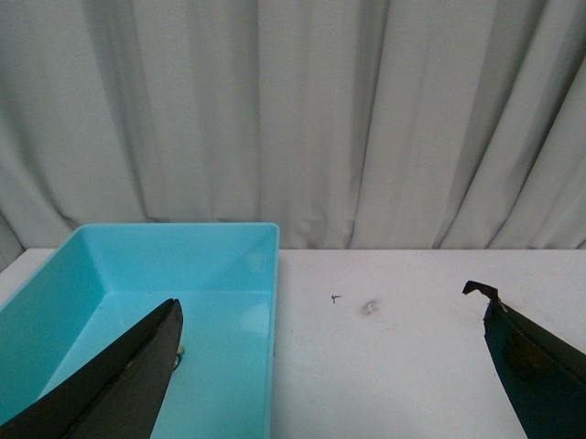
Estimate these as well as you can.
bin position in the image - (230, 275)
